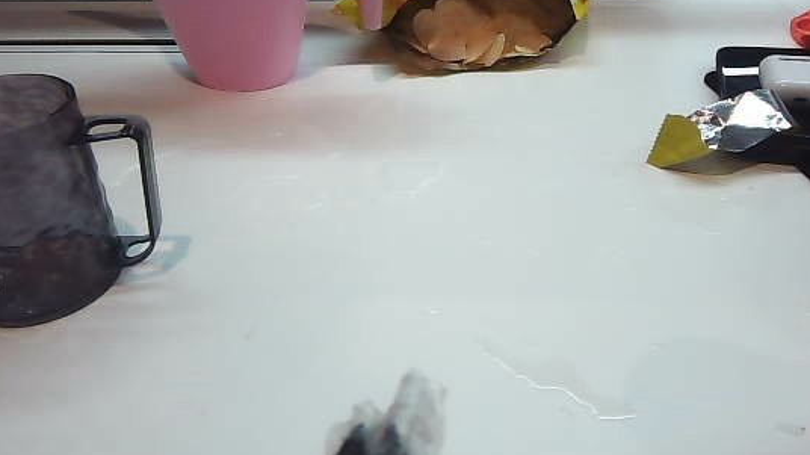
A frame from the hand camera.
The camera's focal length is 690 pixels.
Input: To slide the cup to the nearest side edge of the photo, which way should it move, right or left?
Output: Left
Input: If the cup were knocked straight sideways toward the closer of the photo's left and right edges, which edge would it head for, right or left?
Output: Left
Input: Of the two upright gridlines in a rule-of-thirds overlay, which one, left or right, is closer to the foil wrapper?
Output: Right
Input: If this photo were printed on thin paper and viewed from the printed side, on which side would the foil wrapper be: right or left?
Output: Right
